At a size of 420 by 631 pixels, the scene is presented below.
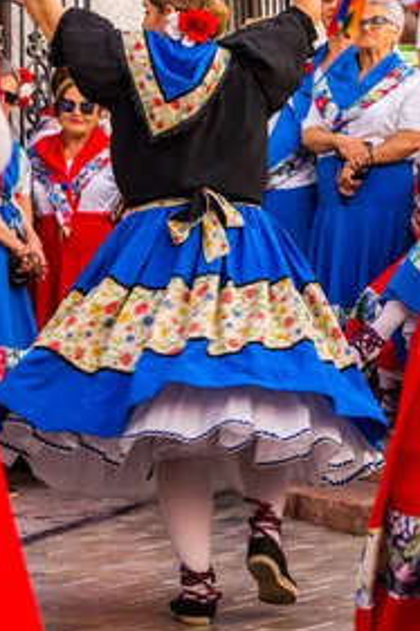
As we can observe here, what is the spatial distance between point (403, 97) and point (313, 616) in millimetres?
3482

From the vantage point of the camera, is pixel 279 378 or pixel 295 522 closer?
pixel 279 378

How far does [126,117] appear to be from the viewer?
6.86 metres

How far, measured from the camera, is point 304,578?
770cm

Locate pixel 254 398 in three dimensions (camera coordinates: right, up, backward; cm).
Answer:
(13, -25, -673)

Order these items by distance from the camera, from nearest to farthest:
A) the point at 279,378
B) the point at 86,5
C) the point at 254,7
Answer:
the point at 279,378 → the point at 86,5 → the point at 254,7

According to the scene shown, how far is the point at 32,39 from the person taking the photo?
12974 mm

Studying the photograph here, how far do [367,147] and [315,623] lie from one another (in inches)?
136

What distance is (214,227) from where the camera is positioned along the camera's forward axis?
6882 mm

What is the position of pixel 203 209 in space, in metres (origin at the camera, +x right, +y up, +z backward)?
(-0.02, 0.32, -6.89)

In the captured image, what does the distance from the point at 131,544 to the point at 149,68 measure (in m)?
2.44

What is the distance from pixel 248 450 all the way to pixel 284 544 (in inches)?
60.1

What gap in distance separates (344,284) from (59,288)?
1912 millimetres

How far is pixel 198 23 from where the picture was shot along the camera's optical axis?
693 cm

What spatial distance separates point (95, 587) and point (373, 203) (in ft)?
9.61

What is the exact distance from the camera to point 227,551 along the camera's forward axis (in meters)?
8.31

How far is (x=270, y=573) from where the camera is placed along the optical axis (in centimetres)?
703

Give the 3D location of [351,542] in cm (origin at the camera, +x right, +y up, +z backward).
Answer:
(54, -86, -860)

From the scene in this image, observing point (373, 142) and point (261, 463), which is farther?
point (373, 142)

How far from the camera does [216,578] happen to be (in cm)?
768

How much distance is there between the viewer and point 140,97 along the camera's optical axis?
676 cm

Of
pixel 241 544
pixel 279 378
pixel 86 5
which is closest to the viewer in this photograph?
pixel 279 378
